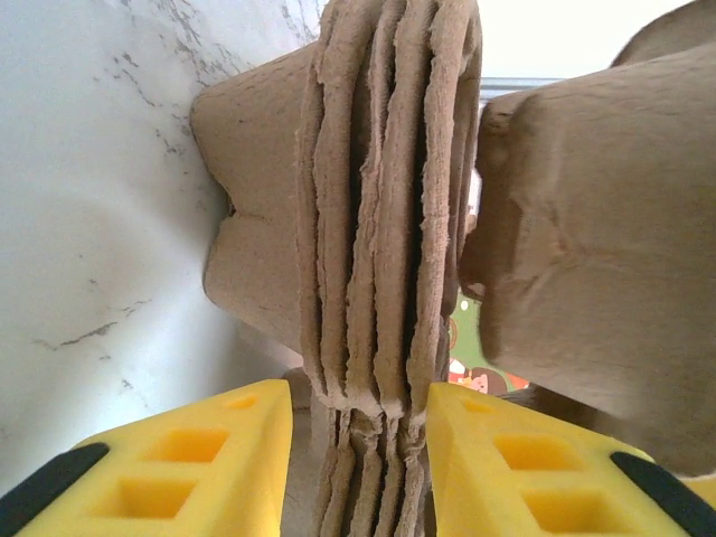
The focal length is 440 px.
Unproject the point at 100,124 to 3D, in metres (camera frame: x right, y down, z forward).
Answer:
(-0.050, -0.027, 0.084)

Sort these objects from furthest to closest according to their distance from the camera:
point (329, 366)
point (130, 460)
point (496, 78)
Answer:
point (496, 78) > point (329, 366) > point (130, 460)

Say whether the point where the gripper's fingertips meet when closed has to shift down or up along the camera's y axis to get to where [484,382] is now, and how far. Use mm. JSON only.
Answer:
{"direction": "down", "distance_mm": 46}

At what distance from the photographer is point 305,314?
0.307 feet

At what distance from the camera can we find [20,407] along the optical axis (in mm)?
76

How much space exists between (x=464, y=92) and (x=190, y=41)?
7.0cm

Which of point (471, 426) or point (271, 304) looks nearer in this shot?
point (471, 426)

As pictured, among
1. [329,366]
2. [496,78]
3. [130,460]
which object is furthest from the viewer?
[496,78]

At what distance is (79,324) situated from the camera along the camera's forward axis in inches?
3.35

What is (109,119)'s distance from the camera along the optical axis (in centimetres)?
8.6

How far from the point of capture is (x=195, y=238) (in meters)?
0.117

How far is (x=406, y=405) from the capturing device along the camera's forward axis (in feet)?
0.314

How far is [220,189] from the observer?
0.125 m

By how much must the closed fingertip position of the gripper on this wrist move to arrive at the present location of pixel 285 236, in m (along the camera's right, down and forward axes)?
(-0.017, -0.037, 0.006)

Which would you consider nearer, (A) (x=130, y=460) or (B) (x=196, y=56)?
(A) (x=130, y=460)

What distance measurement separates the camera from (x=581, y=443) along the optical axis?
0.219 ft

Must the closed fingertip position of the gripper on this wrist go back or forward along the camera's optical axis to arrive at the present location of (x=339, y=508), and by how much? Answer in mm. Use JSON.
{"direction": "forward", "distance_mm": 18}

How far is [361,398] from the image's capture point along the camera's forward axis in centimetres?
9.5

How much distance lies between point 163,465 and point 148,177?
6.4cm

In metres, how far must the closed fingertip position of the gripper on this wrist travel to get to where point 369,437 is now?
0.017

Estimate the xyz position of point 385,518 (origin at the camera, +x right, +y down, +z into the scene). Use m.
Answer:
(0.007, 0.064, 0.111)

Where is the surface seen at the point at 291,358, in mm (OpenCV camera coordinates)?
(-28, 40, 189)

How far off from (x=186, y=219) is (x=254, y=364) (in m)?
0.066

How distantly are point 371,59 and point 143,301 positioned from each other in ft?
0.239

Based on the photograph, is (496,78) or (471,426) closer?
(471,426)

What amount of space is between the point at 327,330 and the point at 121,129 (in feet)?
0.194
